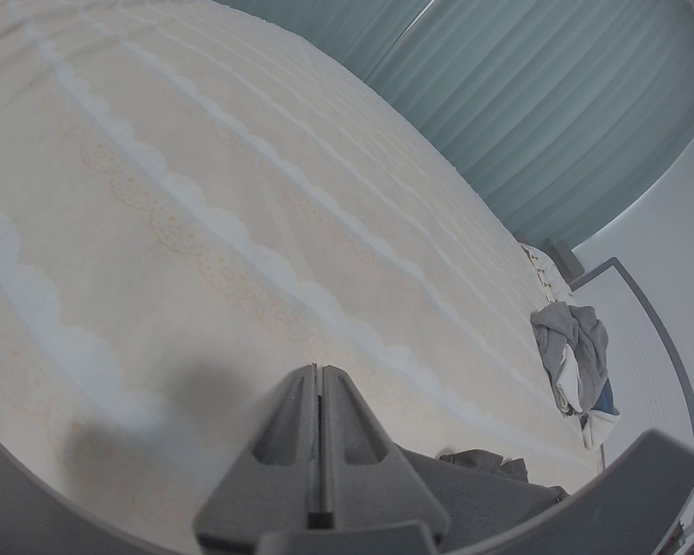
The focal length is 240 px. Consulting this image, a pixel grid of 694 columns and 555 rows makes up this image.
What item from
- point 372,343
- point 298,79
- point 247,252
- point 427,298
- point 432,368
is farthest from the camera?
point 298,79

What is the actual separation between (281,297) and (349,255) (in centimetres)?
5.8

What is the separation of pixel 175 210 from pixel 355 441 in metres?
0.109

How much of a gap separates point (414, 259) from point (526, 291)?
21.94 inches

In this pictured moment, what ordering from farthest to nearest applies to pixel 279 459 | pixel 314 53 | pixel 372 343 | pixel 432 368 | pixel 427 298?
1. pixel 314 53
2. pixel 427 298
3. pixel 432 368
4. pixel 372 343
5. pixel 279 459

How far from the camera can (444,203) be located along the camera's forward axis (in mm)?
395

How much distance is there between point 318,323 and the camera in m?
0.108

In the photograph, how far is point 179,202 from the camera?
8.8 centimetres

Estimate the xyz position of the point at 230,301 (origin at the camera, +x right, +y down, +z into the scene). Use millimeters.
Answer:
(-44, 10, 86)

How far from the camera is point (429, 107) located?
1110mm

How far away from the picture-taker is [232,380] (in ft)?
0.242

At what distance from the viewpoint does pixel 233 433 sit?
0.065m

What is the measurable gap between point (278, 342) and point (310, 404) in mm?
29

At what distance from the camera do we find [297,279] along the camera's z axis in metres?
0.113

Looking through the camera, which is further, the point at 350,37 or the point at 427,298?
the point at 350,37

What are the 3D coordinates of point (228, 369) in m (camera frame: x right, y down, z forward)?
(-0.040, 0.033, 0.074)

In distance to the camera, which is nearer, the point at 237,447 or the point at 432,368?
the point at 237,447

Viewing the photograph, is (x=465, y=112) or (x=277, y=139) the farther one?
(x=465, y=112)

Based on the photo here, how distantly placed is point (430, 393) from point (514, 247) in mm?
985

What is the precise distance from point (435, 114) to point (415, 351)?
56.59 inches

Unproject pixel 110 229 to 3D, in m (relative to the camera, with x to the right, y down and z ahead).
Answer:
(-0.088, -0.016, 0.063)

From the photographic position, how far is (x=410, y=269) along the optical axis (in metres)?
0.188

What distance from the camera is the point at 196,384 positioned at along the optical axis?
0.214ft
